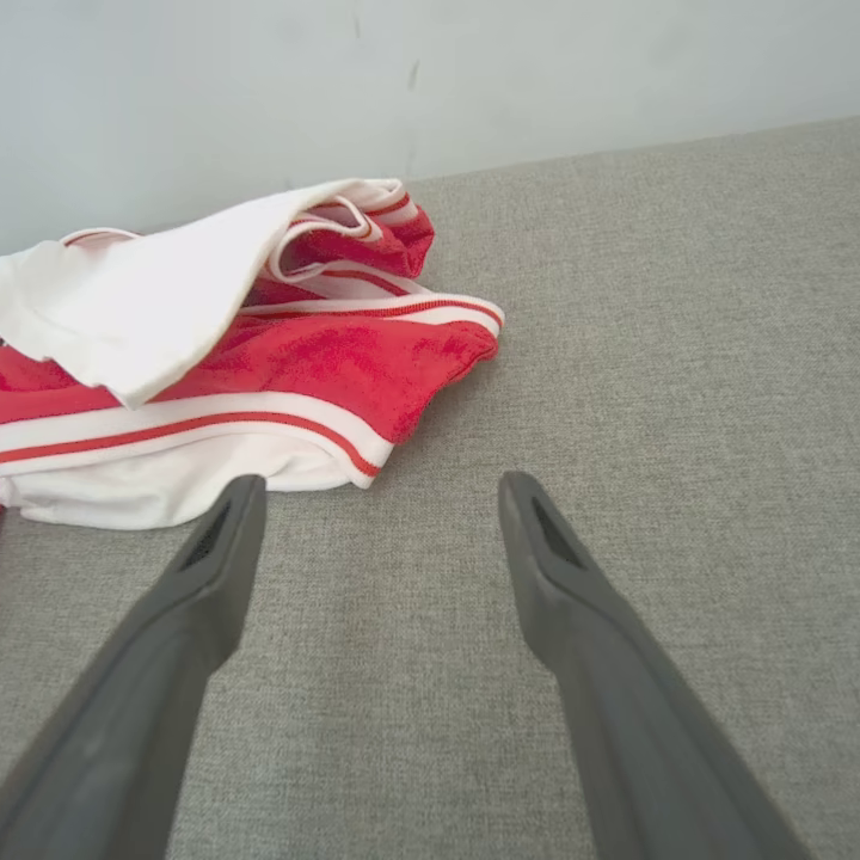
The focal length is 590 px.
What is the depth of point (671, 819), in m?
0.06
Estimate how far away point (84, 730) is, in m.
0.06
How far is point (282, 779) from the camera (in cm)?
14.3
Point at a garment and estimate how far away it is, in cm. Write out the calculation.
Pixel: (112, 302)
Edges: (14, 345), (429, 227)
Apparent size = sqrt((429 - 14)**2 + (345 - 227)**2) = 431 px
True size ~ 14.3 cm
Distance from the camera = focal length * true size / apparent size = 590 * 14.3 / 431 = 19.6 cm
